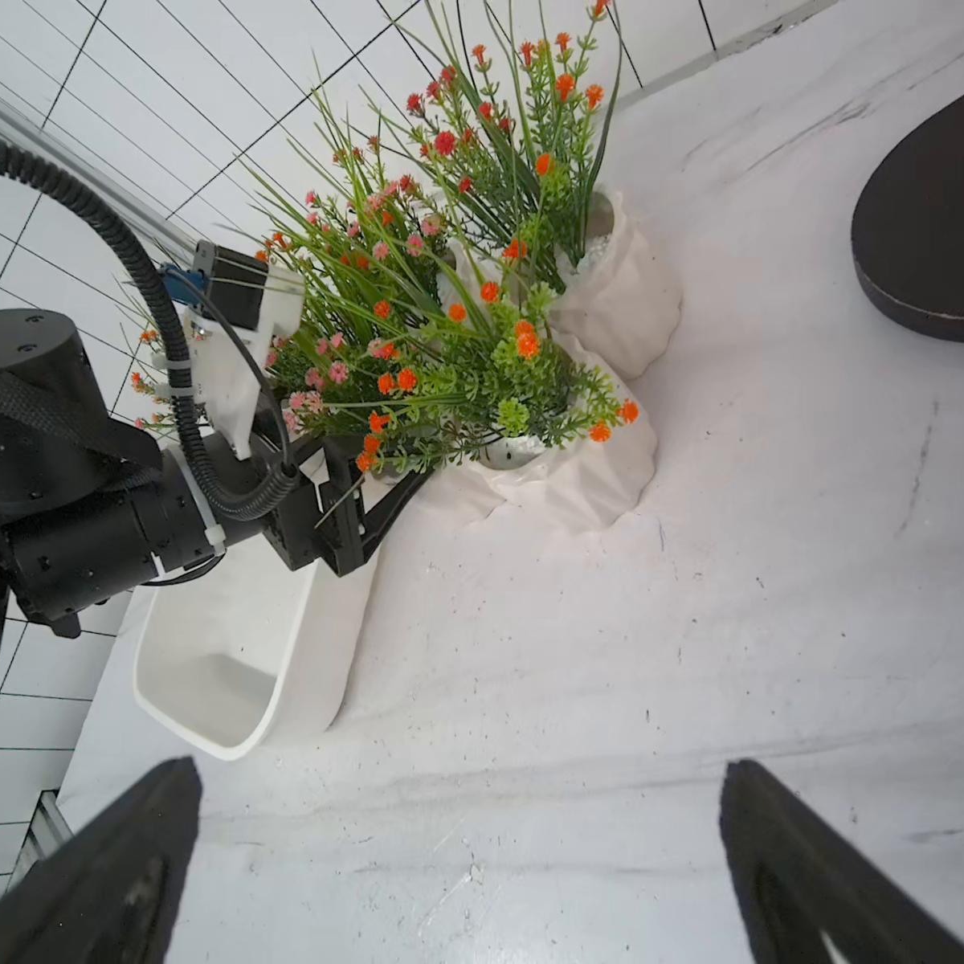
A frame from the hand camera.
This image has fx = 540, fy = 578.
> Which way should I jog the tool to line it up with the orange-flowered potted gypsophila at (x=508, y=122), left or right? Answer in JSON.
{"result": "right"}
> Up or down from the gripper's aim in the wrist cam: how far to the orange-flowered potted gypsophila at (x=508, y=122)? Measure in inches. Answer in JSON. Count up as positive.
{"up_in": 4.6}
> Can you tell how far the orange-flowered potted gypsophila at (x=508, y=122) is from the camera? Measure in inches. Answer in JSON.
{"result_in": 10.6}
